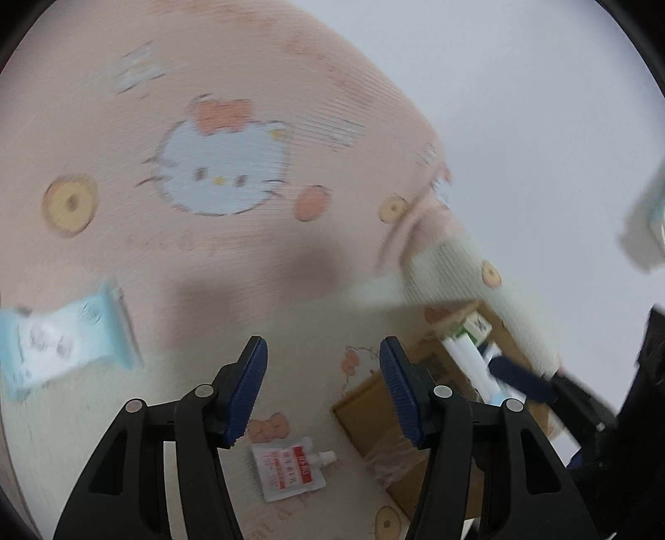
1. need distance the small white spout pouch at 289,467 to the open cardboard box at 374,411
around 0.122 m
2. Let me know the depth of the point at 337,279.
around 0.521 m
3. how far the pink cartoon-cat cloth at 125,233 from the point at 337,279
around 0.395 m
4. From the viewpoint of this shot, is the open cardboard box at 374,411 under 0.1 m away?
nope
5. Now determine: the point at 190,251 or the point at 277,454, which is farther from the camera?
the point at 190,251
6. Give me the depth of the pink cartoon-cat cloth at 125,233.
around 0.214 m
